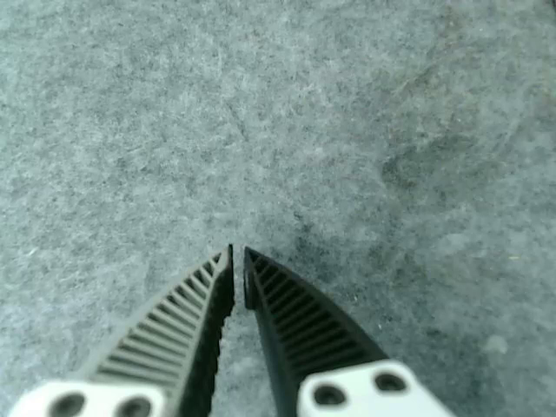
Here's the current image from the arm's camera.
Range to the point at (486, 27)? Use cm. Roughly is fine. 18 cm
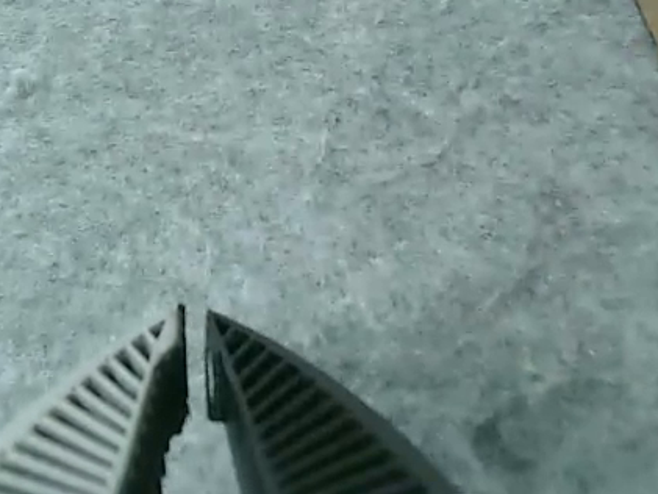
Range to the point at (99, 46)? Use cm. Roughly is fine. 26 cm
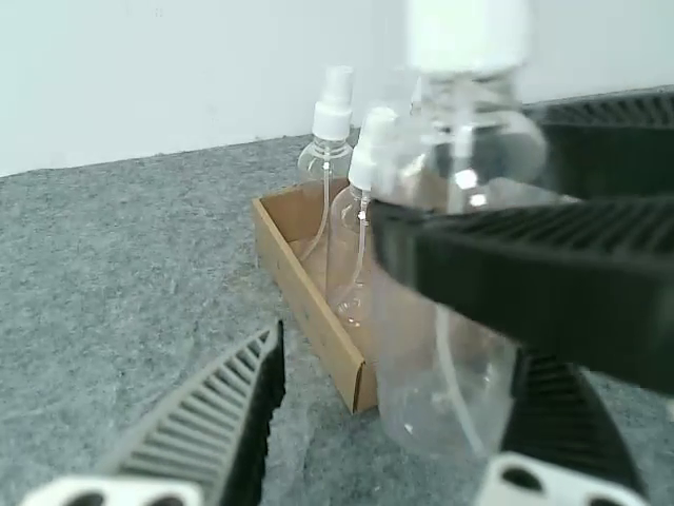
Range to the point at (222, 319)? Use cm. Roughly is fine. 31 cm
